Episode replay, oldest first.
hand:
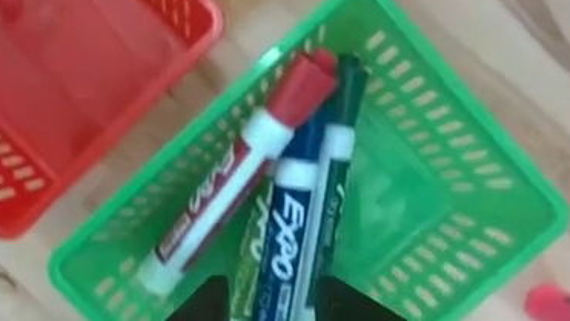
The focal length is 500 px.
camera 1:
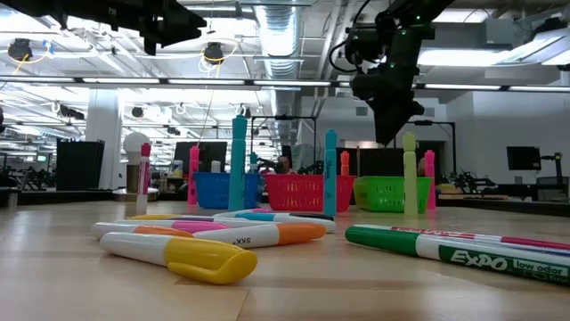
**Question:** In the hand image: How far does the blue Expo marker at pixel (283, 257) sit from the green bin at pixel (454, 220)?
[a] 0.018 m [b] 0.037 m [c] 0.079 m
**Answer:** [c]

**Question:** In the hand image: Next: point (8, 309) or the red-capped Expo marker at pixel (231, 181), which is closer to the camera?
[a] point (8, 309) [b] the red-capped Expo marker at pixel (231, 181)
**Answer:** [b]

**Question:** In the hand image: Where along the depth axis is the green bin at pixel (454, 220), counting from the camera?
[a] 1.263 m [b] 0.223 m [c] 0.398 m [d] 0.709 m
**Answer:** [b]

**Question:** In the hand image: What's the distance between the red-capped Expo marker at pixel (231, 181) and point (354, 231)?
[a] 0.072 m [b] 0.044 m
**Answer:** [a]

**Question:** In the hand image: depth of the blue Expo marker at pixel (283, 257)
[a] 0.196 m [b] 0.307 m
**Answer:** [a]

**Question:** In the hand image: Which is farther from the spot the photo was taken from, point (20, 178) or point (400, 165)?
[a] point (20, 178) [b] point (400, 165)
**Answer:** [b]

